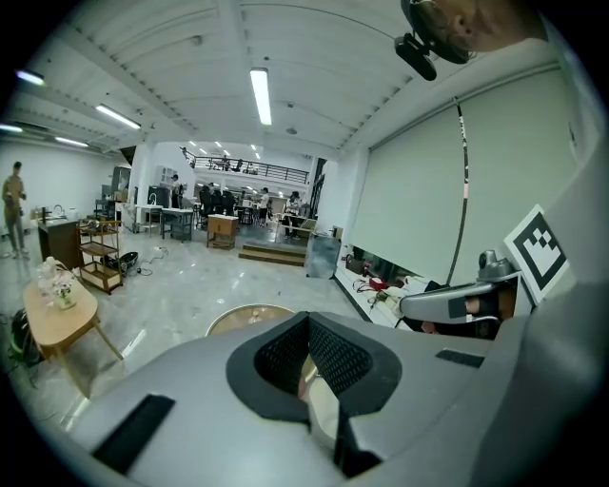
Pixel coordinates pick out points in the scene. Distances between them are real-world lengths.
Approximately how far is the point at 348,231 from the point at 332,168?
2.08m

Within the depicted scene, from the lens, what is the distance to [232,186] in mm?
5137

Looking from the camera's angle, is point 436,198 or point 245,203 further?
point 245,203

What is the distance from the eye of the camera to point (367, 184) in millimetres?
2208

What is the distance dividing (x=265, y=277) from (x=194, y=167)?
19.199 feet

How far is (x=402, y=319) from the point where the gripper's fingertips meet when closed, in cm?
136.1

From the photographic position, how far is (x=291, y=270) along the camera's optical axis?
270.9 centimetres

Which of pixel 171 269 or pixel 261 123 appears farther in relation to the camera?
pixel 261 123

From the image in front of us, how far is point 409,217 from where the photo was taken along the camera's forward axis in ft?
4.55

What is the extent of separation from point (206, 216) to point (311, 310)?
3552mm

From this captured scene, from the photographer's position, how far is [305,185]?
17.733 ft

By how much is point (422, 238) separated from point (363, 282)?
0.89m

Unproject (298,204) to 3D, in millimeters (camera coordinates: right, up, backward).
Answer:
(-210, 1124, -4159)

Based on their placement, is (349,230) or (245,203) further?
(245,203)

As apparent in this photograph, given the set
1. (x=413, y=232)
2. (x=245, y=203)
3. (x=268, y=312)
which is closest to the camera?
(x=268, y=312)

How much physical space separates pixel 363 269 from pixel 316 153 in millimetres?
2804

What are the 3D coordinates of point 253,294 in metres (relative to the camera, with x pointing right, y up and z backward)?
(-0.652, -0.648, -1.699)

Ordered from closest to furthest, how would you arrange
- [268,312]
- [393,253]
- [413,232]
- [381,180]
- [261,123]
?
[268,312]
[413,232]
[393,253]
[381,180]
[261,123]

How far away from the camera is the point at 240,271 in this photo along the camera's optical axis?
221.3cm

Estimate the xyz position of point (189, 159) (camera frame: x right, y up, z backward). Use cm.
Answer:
(-476.3, 346.1, -449.5)

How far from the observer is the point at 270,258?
9.535ft

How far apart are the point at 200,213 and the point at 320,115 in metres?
3.63

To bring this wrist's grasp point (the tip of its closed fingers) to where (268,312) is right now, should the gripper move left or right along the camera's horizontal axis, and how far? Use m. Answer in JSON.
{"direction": "left", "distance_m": 0.251}

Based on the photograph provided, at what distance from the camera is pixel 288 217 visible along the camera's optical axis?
146.97 inches

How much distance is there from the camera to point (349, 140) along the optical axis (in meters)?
2.46

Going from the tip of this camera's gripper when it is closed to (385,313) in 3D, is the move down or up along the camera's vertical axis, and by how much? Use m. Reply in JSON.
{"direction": "down", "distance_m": 0.642}

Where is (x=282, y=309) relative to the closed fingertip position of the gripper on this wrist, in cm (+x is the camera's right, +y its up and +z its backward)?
(-16.6, -40.1, -81.3)
